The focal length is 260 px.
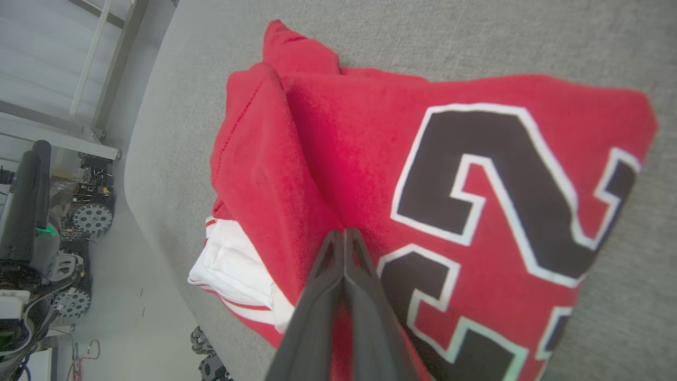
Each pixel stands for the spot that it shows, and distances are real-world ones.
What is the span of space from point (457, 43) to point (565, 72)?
0.054 metres

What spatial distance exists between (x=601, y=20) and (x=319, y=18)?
184mm

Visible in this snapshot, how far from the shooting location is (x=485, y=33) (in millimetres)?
129

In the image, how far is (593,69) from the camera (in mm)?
100

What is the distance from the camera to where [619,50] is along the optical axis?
9.6cm

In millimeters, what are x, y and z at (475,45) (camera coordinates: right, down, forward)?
(69, -84, 131)

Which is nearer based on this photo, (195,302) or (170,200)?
(195,302)

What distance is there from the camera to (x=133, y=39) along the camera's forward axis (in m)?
1.855

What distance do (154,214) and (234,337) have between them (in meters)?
0.245

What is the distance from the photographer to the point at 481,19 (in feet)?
0.432

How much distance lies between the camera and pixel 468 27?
5.30 inches

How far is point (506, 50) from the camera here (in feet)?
0.397

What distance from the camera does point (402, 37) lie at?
0.158m

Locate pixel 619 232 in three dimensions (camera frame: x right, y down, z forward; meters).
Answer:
(0.097, 0.008, 0.086)

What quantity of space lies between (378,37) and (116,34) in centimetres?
255.0

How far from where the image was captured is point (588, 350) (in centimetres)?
8.6

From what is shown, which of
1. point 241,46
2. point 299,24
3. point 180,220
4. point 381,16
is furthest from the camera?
point 180,220

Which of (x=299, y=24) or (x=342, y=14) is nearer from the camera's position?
(x=342, y=14)

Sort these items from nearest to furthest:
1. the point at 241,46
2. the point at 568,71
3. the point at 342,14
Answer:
the point at 568,71
the point at 342,14
the point at 241,46

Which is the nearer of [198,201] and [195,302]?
[195,302]

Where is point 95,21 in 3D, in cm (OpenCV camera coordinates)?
(-162.1, -126.0, 165.3)

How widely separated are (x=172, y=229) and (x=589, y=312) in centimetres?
37.2
